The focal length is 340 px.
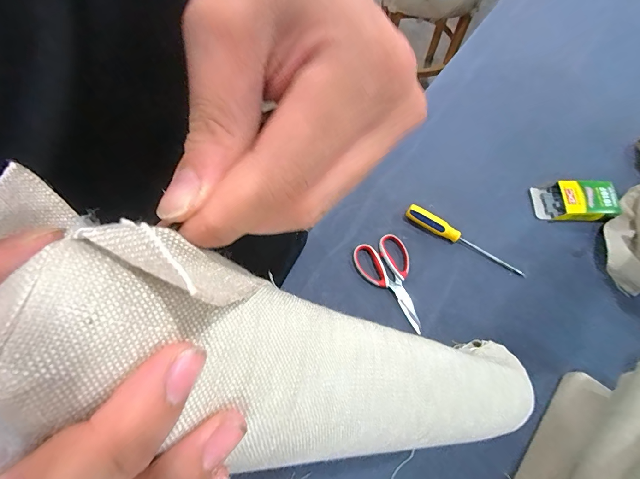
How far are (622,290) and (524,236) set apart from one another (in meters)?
0.190

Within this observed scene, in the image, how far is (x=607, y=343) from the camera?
603 mm

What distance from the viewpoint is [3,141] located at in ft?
0.502

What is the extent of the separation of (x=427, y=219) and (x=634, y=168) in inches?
19.14

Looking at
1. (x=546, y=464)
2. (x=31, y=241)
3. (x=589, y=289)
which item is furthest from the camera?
(x=589, y=289)

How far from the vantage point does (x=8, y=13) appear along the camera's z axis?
0.457 ft

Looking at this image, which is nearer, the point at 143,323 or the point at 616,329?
the point at 143,323

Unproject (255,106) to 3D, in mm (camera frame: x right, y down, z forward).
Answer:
(-22, -45, 115)

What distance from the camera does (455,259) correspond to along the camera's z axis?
2.191 feet

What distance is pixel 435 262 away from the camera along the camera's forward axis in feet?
2.207

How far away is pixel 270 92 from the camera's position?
0.118 m

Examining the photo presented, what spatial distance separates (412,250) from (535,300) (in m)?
0.240

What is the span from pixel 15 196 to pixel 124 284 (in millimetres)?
69

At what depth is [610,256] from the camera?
2.115 ft

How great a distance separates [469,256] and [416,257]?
102mm

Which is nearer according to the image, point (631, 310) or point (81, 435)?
point (81, 435)

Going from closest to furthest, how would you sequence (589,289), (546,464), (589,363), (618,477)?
1. (618,477)
2. (546,464)
3. (589,363)
4. (589,289)

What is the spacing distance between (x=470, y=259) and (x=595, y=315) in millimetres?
238

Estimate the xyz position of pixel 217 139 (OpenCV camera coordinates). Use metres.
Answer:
(-0.033, -0.032, 0.111)

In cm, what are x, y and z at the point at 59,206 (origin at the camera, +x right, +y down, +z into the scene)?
(-9.4, -1.2, 12.3)

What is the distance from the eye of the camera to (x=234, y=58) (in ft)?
0.358

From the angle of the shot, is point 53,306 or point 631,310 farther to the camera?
point 631,310

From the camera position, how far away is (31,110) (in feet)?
0.518
